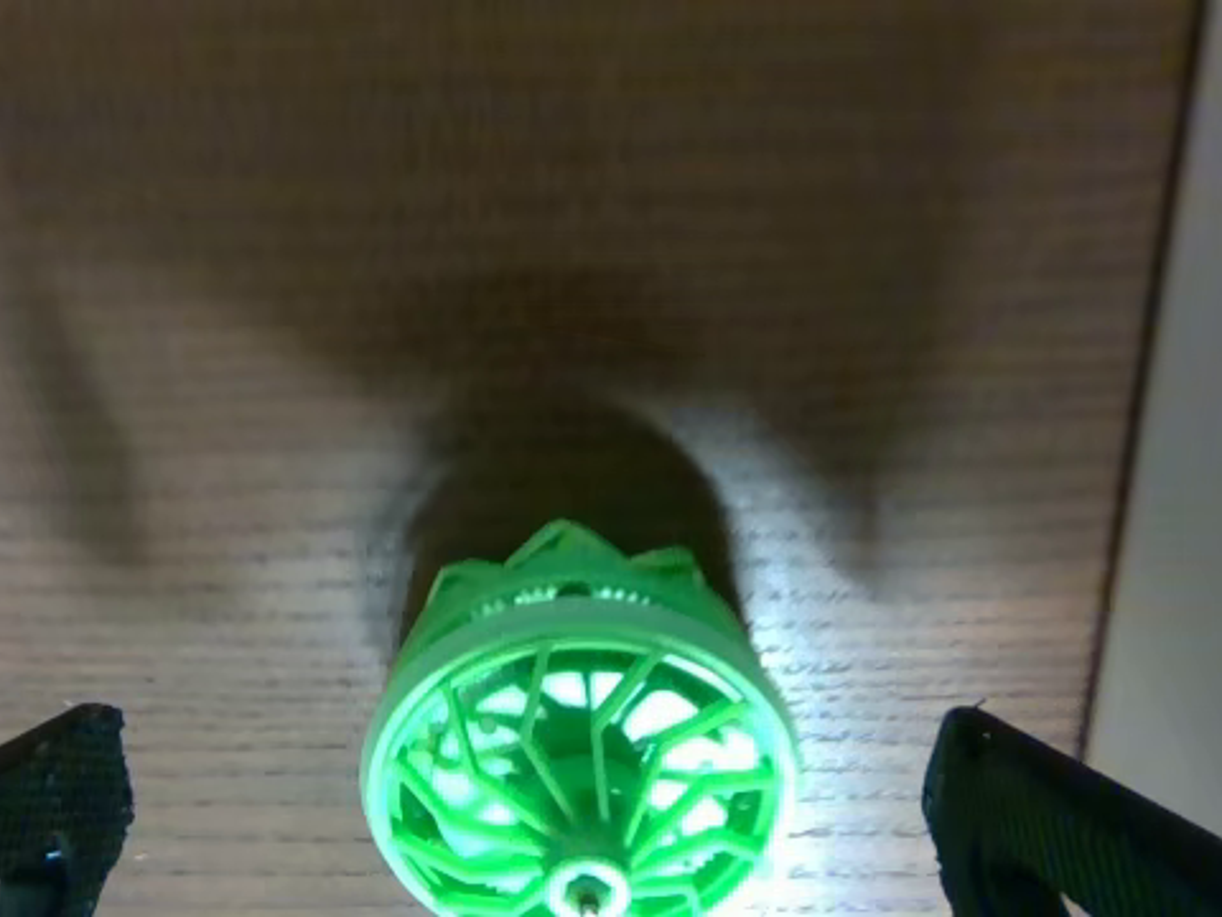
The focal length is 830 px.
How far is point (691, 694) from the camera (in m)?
0.089
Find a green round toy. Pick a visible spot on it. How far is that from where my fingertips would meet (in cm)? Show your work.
Where the fingertips would meet: at (508, 753), depth ≈ 9.5 cm
Green round toy: at (579, 752), depth ≈ 8.9 cm
Ahead = object depth - fingertip depth = 8.9 - 9.5 = -0.6 cm
Right of the fingertips ≈ 0.8 cm
Down from the fingertips ≈ -0.2 cm
Distance = √(ahead² + right² + down²) = √((-0.6)² + 0.8² + (-0.2)²) = 1.0 cm
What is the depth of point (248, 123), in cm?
9.1
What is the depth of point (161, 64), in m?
0.089
